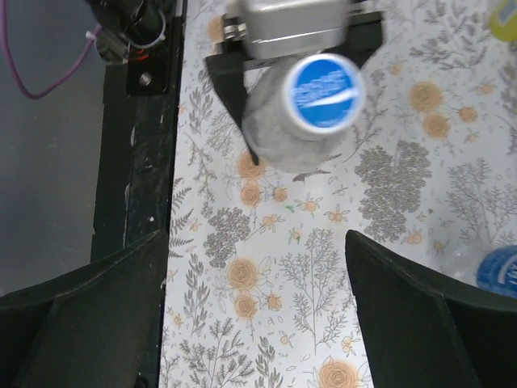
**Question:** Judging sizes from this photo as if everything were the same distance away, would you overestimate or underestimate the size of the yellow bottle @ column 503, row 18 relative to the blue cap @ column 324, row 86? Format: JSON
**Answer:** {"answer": "underestimate"}

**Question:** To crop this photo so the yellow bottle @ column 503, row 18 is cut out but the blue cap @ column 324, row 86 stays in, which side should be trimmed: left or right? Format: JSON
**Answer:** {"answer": "right"}

